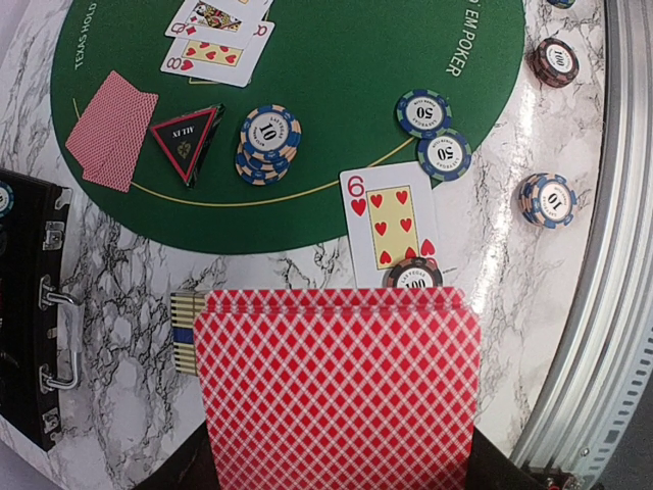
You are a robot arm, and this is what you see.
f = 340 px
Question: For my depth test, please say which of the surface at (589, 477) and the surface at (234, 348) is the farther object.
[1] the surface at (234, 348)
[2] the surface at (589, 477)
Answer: 2

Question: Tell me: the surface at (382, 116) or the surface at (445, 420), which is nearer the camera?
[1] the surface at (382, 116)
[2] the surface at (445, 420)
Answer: 2

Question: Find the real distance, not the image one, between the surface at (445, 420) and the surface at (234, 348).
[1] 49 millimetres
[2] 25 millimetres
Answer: 1

